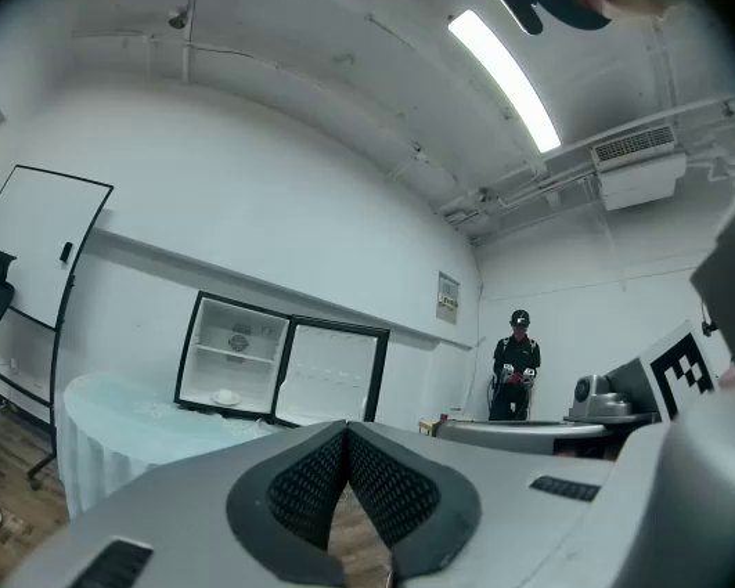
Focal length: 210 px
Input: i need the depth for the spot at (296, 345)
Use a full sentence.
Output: Seen from the camera, the spot at (296, 345) lies at a depth of 78 centimetres.
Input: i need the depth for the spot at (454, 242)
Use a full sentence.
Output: Seen from the camera, the spot at (454, 242) lies at a depth of 263 centimetres.
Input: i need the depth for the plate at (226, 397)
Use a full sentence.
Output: Seen from the camera, the plate at (226, 397) lies at a depth of 67 centimetres.
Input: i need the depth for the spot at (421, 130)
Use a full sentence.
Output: Seen from the camera, the spot at (421, 130) lies at a depth of 165 centimetres.
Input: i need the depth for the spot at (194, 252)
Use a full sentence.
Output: Seen from the camera, the spot at (194, 252) lies at a depth of 103 centimetres.
